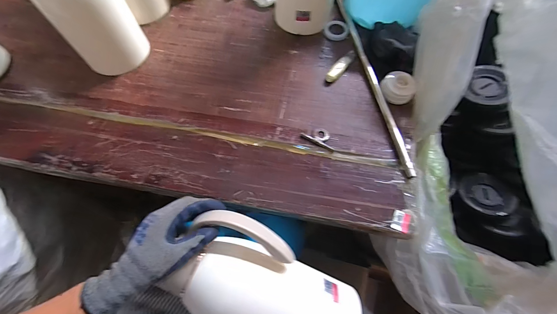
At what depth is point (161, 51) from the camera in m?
0.58

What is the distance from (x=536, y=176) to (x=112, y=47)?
78.9 cm

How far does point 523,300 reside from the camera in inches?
15.42

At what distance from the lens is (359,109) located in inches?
20.55

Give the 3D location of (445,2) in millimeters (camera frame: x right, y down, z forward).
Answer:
(296, -275, 451)

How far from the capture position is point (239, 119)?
20.28 inches

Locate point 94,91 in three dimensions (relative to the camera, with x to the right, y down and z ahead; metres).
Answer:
(-0.383, -0.136, 0.528)

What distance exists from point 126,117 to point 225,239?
0.33 m

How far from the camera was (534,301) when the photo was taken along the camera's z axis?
0.38m

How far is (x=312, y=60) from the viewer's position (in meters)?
0.58

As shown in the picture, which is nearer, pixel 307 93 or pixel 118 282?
pixel 118 282

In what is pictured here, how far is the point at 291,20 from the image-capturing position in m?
0.58

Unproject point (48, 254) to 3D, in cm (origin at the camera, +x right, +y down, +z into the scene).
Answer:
(-52.6, 22.2, 58.2)

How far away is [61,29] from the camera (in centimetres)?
44.9

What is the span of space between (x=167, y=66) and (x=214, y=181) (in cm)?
29.2

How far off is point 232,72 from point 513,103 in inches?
21.73

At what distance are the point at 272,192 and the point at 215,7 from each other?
0.50 meters

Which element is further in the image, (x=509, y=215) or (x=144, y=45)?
(x=509, y=215)

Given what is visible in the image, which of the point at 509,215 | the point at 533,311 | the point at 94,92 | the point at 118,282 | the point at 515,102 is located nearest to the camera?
the point at 118,282

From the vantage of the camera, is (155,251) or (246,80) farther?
(246,80)

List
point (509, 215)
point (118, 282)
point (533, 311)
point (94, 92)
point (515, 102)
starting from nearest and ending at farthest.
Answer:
point (118, 282) < point (533, 311) < point (515, 102) < point (94, 92) < point (509, 215)

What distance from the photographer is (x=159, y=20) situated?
61.5cm

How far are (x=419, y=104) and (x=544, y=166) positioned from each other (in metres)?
0.22
